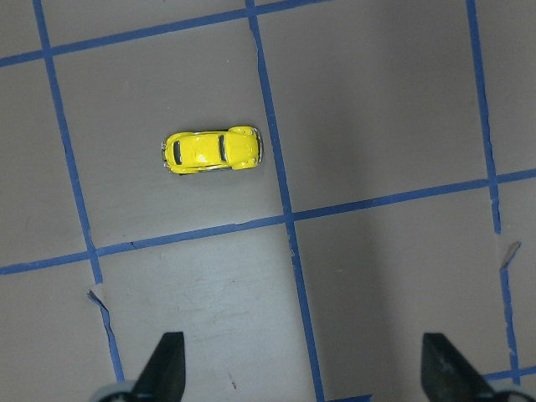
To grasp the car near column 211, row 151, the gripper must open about 40 millimetres.
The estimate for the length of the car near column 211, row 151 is 113 millimetres.
